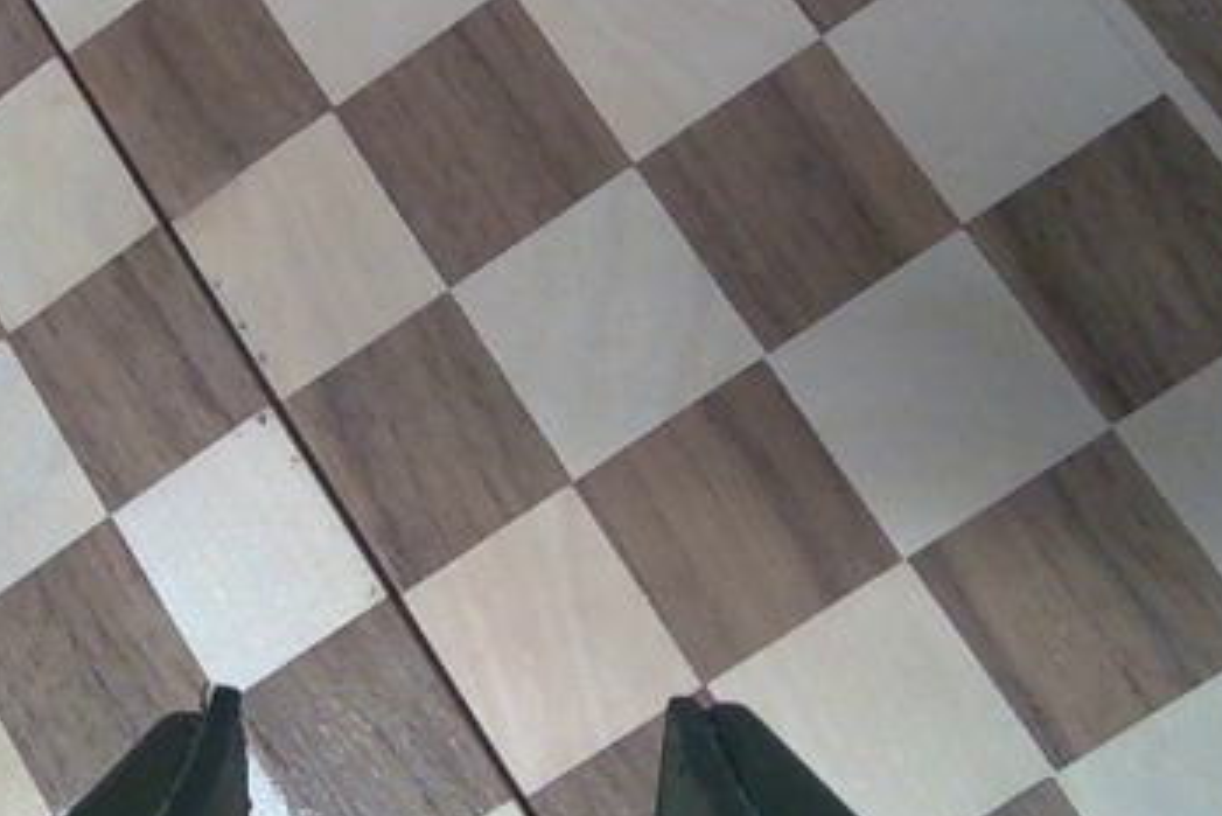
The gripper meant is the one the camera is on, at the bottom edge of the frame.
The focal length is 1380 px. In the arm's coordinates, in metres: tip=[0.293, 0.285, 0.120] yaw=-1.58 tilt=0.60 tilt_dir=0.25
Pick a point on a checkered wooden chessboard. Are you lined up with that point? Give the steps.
Checkered wooden chessboard: pixel (477, 169)
Going straight down, the gripper lands at: (564, 642)
Offset right in the picture ≈ -0.011 m
Offset up in the picture ≈ 0.063 m
Picture right, in the arm's axes = (cos(yaw), sin(yaw)) = (cos(-1.58), sin(-1.58)) = (-0.009, -1.000)
Picture up, in the arm's axes = (-sin(yaw), cos(yaw)) = (1.000, -0.009)
Move = offset right × picture right + offset up × picture up = -0.011 × (-0.009, -1.000) + 0.063 × (1.000, -0.009) = (0.063, 0.010) m
Target = tip + move = (0.293, 0.285) + (0.063, 0.010) = (0.356, 0.295) m
Distance to move = √(0.063² + 0.010²) = 0.064 m
Lined up (within 0.02 m)? 0.064 ≥ 0.02, so no
